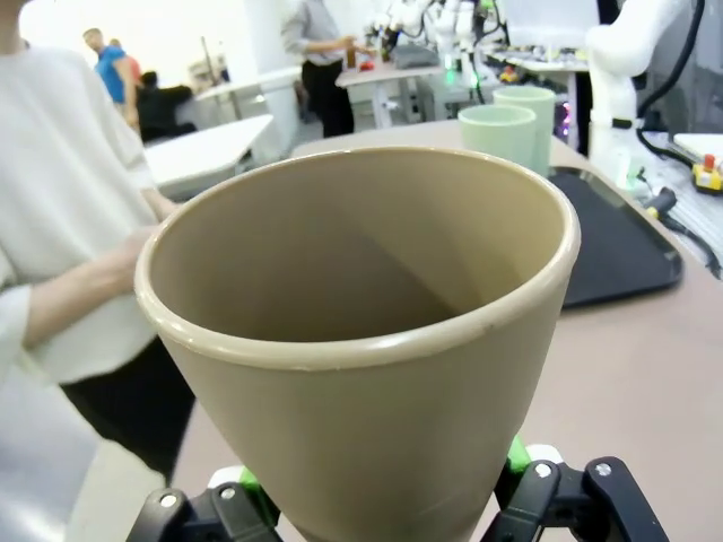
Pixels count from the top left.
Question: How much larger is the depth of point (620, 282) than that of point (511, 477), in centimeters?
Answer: Approx. 30 centimeters

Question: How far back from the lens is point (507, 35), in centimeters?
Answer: Approx. 208 centimeters

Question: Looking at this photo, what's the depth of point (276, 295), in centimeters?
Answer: Approx. 11 centimeters

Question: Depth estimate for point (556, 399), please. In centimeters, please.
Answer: Approx. 30 centimeters

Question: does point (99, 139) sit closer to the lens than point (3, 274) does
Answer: No

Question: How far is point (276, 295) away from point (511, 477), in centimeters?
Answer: Approx. 8 centimeters

